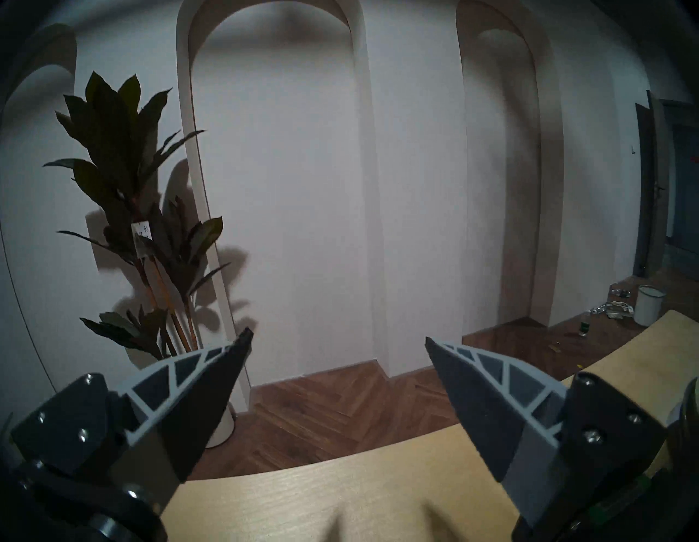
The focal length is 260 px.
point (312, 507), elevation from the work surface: 0 mm
